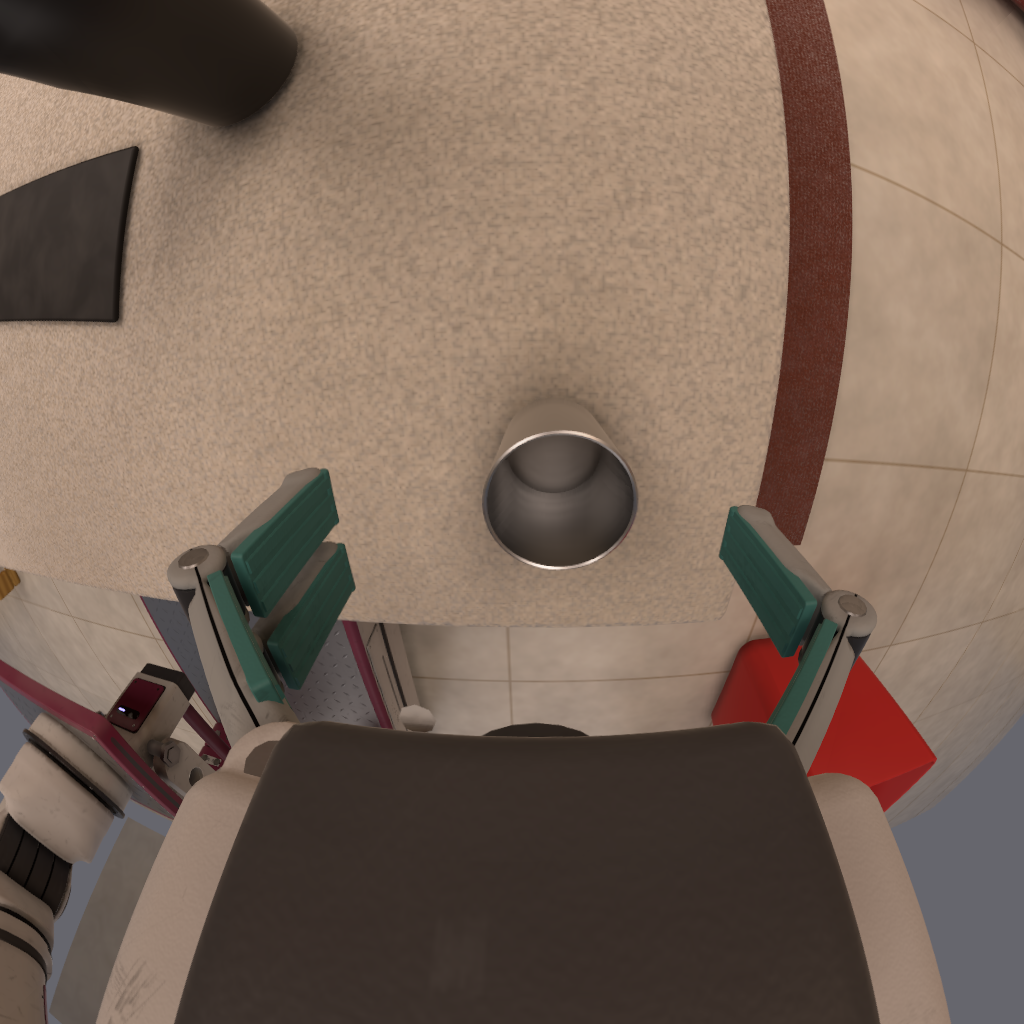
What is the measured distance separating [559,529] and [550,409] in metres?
0.064

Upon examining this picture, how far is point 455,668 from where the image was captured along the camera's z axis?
1.048 metres

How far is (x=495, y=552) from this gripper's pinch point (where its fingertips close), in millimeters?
175

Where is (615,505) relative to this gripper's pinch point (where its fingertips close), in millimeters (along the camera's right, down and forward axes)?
(46, -9, 88)

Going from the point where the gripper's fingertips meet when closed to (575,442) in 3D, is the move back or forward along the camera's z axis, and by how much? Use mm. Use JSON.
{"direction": "forward", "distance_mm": 124}

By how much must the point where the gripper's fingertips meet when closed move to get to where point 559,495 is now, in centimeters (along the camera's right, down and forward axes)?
(2.2, -1.6, 13.7)

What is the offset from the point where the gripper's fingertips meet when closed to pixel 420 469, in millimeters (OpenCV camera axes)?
(-65, -33, 146)

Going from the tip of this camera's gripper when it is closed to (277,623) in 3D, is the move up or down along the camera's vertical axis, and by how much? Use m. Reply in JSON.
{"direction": "down", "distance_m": 0.023}

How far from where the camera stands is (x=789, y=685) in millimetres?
67

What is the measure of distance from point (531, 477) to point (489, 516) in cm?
7.3

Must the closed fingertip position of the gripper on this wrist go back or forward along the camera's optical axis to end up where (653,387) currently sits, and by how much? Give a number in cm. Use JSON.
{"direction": "forward", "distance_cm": 11.4}

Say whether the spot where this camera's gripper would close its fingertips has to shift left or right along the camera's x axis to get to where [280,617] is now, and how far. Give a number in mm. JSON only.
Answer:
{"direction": "left", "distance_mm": 67}

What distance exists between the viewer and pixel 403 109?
0.564 ft

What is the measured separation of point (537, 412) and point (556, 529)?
6.3 cm

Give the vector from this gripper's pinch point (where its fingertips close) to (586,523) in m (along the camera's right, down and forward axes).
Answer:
(0.033, 0.000, 0.103)

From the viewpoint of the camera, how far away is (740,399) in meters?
0.246

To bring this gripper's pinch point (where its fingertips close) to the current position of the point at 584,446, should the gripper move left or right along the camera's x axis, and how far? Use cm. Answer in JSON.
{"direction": "right", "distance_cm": 3.6}

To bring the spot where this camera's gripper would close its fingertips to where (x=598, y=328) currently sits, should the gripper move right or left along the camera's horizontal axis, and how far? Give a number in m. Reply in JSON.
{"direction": "right", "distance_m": 0.042}

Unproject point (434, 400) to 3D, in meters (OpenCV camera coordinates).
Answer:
(-0.046, -0.066, 0.257)

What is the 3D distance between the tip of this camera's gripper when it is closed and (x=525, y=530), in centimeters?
9.9
